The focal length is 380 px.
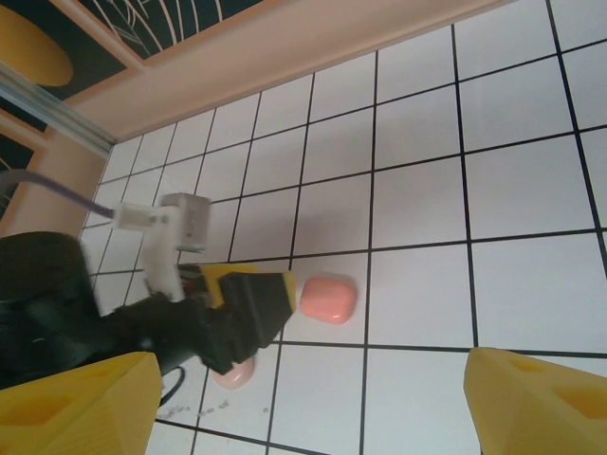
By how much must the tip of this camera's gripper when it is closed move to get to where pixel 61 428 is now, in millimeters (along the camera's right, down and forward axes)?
(-41, -3, -34)

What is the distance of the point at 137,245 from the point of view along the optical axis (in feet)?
2.043

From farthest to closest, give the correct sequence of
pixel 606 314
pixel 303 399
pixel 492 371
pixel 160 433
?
pixel 160 433 > pixel 303 399 > pixel 606 314 > pixel 492 371

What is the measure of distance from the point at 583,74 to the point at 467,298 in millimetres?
250

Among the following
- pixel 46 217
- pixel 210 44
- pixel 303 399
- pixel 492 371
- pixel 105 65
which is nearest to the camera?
pixel 492 371

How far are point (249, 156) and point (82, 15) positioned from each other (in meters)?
0.334

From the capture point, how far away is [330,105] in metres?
0.524

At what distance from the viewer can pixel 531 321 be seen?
30.5 cm

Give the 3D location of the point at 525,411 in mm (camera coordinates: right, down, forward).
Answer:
(41, 33, 69)

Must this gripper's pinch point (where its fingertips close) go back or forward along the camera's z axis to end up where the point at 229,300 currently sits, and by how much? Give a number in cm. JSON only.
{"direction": "forward", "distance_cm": 17.5}

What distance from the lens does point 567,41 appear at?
1.264ft

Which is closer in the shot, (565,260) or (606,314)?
(606,314)

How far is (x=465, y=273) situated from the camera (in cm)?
34.6

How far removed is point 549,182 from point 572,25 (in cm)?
18.8

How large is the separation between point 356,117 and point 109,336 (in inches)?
15.35

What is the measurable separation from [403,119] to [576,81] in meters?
0.171

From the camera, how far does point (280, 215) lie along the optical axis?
19.26 inches

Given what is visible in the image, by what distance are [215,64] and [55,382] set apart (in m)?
0.637

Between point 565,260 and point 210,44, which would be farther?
point 210,44

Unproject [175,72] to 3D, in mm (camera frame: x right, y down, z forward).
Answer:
(-222, -277, 648)

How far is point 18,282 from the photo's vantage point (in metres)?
0.186

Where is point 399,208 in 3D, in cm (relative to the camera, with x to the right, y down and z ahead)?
(10.5, -2.5, 40.7)

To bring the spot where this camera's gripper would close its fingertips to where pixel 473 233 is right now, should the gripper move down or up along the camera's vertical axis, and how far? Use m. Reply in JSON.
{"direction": "up", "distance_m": 0.032}

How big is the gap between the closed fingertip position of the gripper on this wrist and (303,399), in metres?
0.313

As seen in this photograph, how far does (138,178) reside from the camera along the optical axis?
2.317 feet

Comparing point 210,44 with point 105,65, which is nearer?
point 210,44

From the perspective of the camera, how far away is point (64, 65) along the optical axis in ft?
2.192
